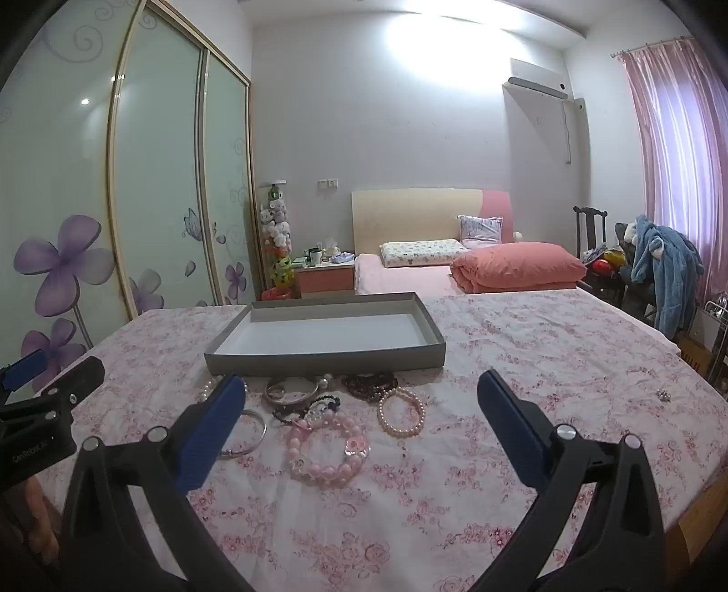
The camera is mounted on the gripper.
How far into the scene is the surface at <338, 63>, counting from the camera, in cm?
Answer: 190.8
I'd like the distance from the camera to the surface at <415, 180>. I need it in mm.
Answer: 2279
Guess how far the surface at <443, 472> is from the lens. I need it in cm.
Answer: 19.4
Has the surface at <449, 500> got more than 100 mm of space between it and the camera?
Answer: Yes
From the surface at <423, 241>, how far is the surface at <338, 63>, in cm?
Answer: 188.1
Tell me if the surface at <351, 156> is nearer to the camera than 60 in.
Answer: No
